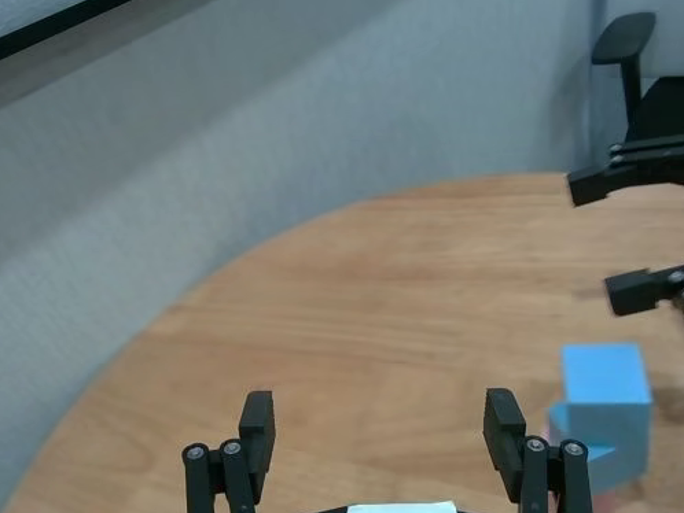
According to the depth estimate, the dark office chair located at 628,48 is 1002 millimetres from the camera.
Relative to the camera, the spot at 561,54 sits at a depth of 1096 millimetres.
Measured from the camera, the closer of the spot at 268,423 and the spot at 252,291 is the spot at 268,423.
